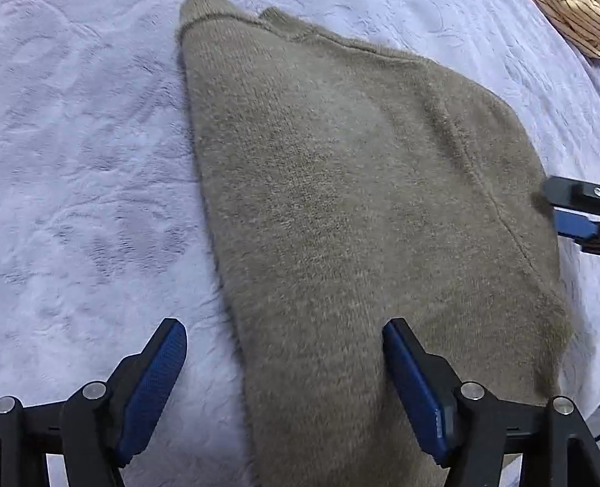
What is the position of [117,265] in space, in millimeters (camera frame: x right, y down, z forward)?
(-94, 12, 156)

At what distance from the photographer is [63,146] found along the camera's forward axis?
0.15 meters

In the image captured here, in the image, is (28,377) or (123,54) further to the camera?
(123,54)

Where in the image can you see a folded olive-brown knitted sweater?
(350, 211)

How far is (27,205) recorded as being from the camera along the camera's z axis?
0.463 ft

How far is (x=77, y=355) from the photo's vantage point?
141 mm

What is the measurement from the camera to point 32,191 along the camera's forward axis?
143 mm

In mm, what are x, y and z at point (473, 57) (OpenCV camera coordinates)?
(192, -199, 290)

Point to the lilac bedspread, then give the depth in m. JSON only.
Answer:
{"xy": [7, 135], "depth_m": 0.138}

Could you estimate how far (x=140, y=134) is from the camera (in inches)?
6.61

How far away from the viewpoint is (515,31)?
360mm

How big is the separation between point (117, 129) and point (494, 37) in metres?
0.44

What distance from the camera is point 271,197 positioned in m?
0.16

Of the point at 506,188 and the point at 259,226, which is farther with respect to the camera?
the point at 506,188

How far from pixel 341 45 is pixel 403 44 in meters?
0.09

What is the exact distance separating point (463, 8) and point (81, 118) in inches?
16.85

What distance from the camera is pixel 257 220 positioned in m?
0.16

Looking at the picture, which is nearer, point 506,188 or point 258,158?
point 258,158

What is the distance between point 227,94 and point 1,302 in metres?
0.17
